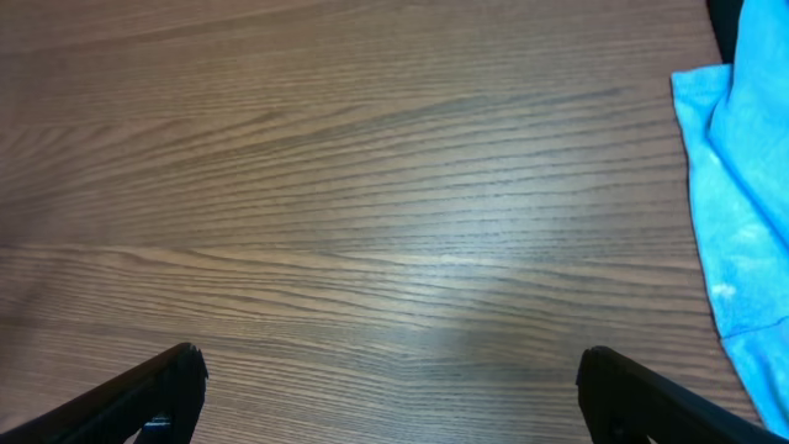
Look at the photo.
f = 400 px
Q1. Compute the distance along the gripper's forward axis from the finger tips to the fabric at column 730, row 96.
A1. 186 mm

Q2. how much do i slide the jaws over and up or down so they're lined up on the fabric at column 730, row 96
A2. right 210 mm and up 39 mm

